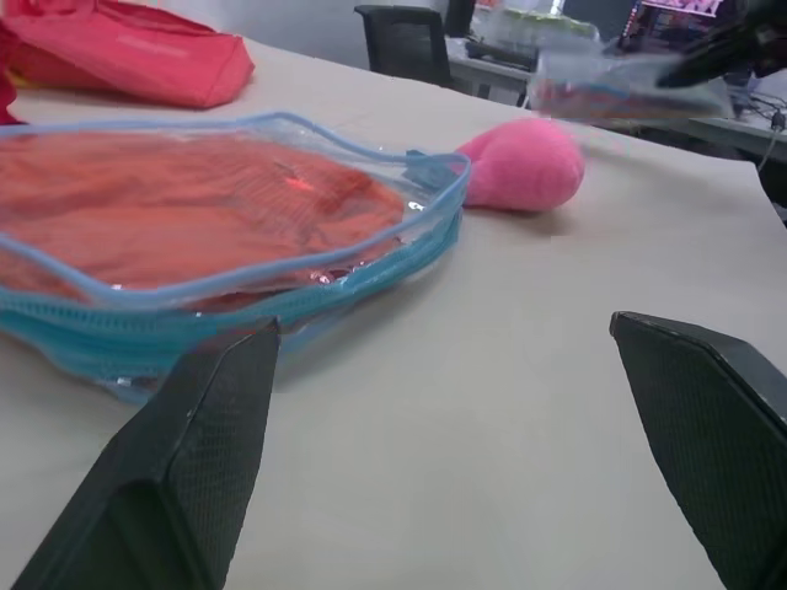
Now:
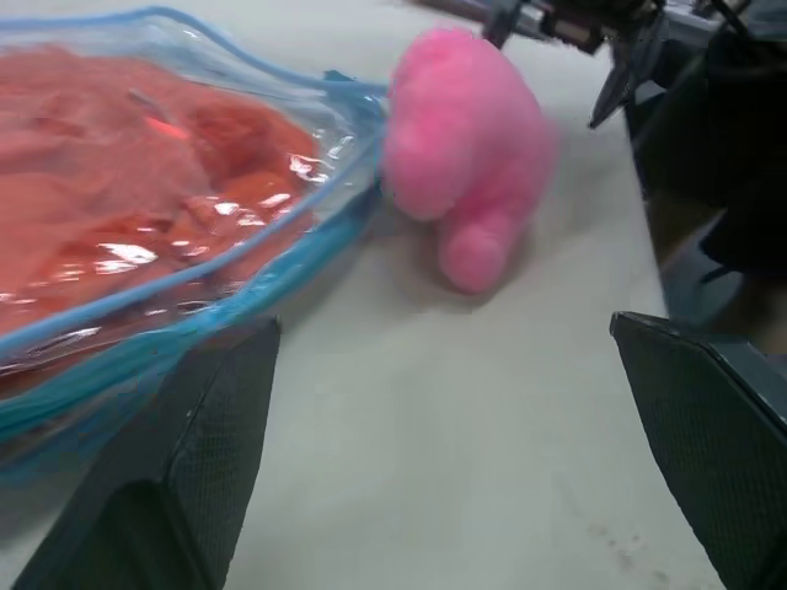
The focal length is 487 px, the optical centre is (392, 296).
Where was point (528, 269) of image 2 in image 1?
hidden
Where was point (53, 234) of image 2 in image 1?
moved
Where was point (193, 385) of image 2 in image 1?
on the gripper
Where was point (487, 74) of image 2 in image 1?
moved
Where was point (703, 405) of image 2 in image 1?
on the gripper
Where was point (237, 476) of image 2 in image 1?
on the gripper
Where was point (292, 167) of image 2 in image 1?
moved
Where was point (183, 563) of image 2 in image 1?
on the gripper
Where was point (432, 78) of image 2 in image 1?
moved
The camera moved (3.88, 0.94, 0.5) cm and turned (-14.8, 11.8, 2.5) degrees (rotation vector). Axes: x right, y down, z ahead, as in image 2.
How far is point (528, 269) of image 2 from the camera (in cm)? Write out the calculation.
In image 1: hidden, so can't triangulate
Depth by eye: about 23.5 cm
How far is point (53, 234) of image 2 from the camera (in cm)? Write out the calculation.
In image 1: it moved, so can't triangulate
Depth by eye: about 14.1 cm
